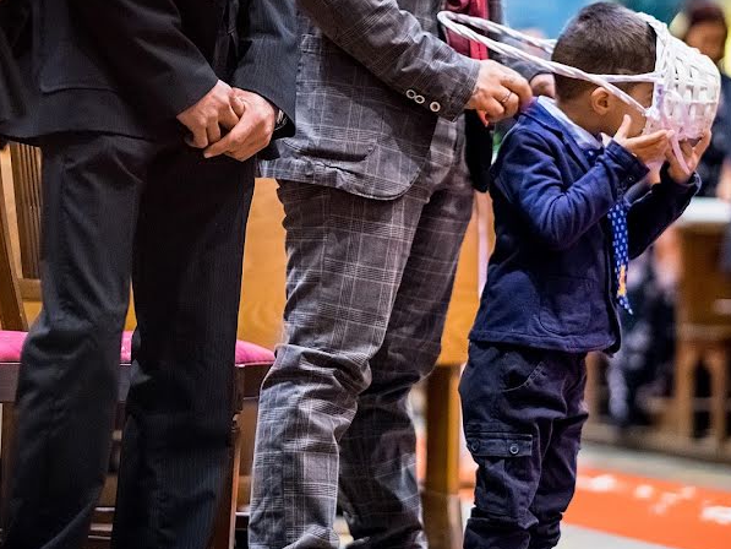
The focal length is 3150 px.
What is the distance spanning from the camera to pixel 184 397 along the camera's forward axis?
424 centimetres

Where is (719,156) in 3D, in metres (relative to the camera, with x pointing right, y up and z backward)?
(1.47, 0.49, -13.05)

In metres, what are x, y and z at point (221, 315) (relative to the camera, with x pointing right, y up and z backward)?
(-0.20, -0.06, -4.28)

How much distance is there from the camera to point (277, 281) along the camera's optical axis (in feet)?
23.2

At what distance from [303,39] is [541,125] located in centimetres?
42

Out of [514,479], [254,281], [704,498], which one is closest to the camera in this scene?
[514,479]

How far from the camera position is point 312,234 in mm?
5039

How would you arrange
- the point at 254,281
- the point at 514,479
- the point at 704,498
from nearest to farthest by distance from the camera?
the point at 514,479
the point at 254,281
the point at 704,498

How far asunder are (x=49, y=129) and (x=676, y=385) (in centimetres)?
1017

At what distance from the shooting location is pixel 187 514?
4239 millimetres

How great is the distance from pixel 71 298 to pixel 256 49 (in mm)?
600

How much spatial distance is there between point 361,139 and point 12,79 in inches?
53.8

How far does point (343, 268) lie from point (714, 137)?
8.28 metres

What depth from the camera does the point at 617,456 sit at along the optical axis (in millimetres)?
13715

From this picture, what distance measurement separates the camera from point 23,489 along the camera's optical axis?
3884 millimetres

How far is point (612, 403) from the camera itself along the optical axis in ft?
48.3

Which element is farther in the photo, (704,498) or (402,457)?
(704,498)

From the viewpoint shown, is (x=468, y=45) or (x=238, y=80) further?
(x=468, y=45)

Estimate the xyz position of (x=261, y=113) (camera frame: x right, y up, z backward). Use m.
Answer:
(-0.14, 0.22, -4.23)

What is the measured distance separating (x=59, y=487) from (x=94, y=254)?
0.29 meters

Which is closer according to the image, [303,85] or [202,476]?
[202,476]

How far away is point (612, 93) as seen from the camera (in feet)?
16.9

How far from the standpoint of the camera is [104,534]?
518 centimetres
